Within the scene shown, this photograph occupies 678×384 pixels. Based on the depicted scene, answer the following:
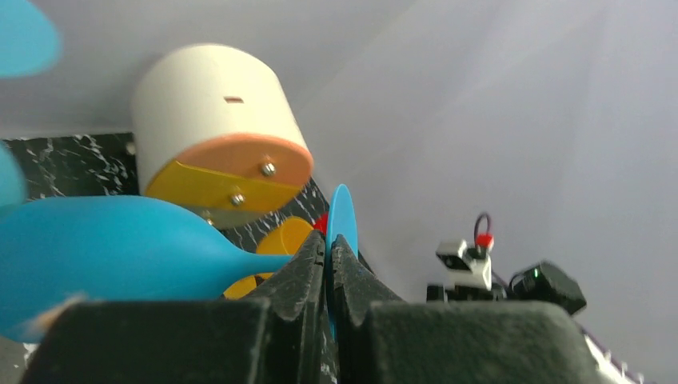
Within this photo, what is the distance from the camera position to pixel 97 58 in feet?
1.437

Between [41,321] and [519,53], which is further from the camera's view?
[519,53]

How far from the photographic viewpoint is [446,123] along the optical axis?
2.692 ft

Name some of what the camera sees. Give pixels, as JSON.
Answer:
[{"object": "blue wine glass", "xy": [103, 248]}]

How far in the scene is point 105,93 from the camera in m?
0.496

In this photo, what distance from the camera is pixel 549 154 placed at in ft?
2.419

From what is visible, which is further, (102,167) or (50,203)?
(102,167)

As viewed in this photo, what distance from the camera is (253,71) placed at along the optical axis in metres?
0.490

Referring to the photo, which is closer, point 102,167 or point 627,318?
point 102,167

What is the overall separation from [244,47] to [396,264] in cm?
65.9

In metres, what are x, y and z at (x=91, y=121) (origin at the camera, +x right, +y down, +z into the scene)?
(-0.367, -0.113, 0.521)

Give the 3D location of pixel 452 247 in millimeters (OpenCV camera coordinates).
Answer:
(159, 69, 456)

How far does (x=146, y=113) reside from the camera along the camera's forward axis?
460mm

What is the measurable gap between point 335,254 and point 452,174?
2.574 ft

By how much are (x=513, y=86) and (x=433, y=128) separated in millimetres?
189

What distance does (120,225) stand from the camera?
0.161m

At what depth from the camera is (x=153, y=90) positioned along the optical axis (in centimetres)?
45.7

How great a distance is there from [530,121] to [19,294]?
0.844m
